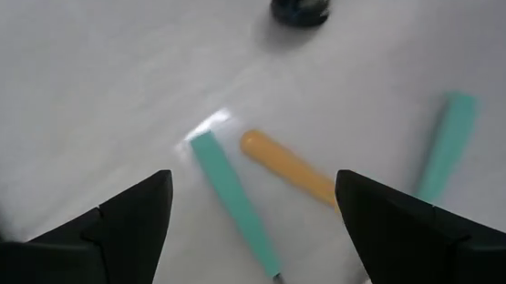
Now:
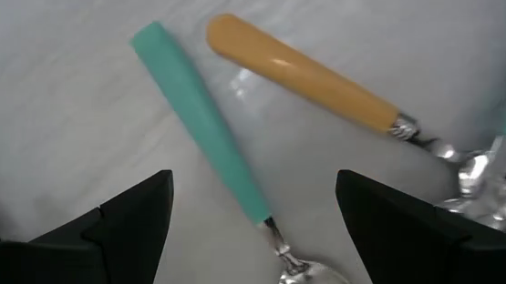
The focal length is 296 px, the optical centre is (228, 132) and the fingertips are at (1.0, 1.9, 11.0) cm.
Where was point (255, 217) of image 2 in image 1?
[269, 271]
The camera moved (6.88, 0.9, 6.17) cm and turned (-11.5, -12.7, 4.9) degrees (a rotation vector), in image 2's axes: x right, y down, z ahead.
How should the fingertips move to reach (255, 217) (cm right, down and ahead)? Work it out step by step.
Match in image 1: (269, 271)
Lens distortion: small
With the camera's turn undone = (269, 271) rotated by (11.5, 12.7, -4.9) degrees = (343, 203)
Disparity in x = 343 - 255 = 88 px
Pixels from centre = 343 - 228 = 115 px
Depth = (focal length × move right - pixels from centre × move ahead) / disparity = (296 × 6.88 - 115 × 6.17) / 88 = (2036.48 - 709.55) / 88 = 1326.93 / 88 = 15.1 cm
Right of the camera = (x - centre x) × depth / focal length = (255 - 228) × 15.1 / 296 = 1.4 cm
Down from the camera = (y - centre y) × depth / focal length = (217 - 132) × 15.1 / 296 = 4.3 cm
Offset = (right, down, depth) - fingertips = (1.4, 4.3, 15.1) - (1.0, 1.9, 11.0) = (0.4, 2.4, 4.1) cm
If I closed now, would that point be between the fingertips? no
